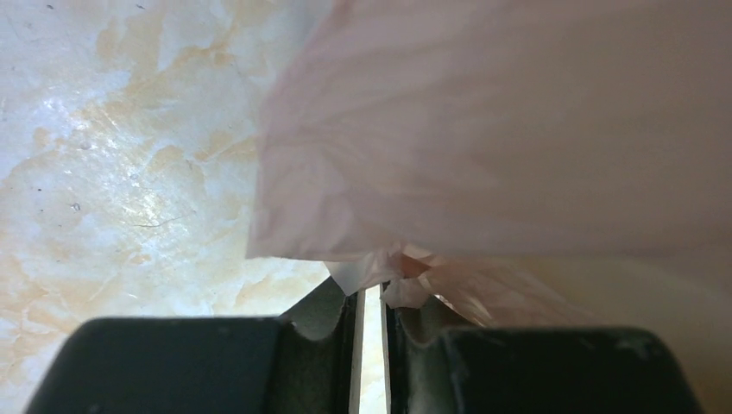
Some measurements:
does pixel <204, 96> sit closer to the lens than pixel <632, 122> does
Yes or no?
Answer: yes
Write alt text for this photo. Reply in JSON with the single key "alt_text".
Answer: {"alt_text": "A dark two-fingered gripper at a thin, crumpled, pinkish sheet of material above a shiny cream and tan marbled surface."}
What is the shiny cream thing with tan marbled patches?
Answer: It is a smooth, glossy surface that looks like a tiled floor or a countertop.
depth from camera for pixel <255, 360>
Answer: Its depth is about 3.4 cm.
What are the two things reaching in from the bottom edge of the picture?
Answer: They are the dark fingers of the gripper.
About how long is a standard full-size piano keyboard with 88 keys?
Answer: A standard 88-key piano keyboard is about 1.2 metres long, or roughly 4 feet.
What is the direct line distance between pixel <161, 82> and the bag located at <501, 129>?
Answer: About 13.3 cm apart.
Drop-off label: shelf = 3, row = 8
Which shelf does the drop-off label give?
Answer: The label gives shelf 3.
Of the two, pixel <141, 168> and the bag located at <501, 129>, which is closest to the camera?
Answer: Should be pixel <141, 168>.
